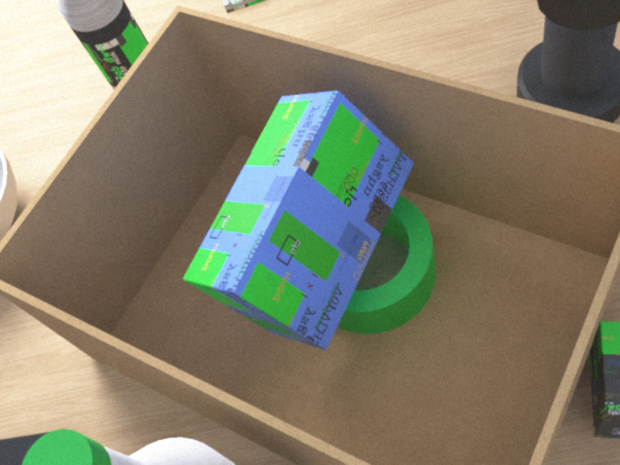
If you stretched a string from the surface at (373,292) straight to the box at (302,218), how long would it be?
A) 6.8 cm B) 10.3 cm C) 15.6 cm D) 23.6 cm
B) 10.3 cm
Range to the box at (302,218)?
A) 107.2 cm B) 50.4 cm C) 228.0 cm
B) 50.4 cm
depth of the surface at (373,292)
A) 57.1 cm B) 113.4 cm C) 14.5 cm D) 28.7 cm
A) 57.1 cm
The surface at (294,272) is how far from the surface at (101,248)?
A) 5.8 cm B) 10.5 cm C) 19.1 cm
C) 19.1 cm
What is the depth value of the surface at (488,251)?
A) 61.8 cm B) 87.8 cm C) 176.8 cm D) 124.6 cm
A) 61.8 cm
